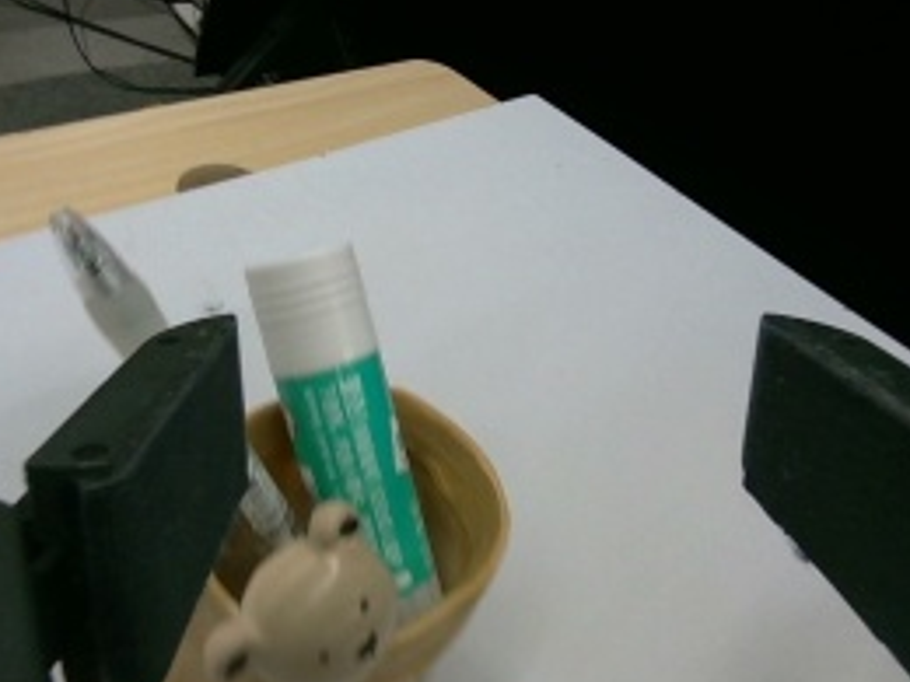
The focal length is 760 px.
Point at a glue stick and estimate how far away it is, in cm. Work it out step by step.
Location: (306, 295)
Edge pixels: (297, 450), (395, 425)
Size in the image = √((395 - 297)² + (450 - 425)²) = 101 px
Actual size ≈ 2.3 cm
Distance = focal length × actual size / size in the image = 760 × 2.3 / 101 = 17.3 cm
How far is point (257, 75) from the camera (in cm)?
153.1
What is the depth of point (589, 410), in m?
0.33
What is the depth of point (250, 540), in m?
0.17
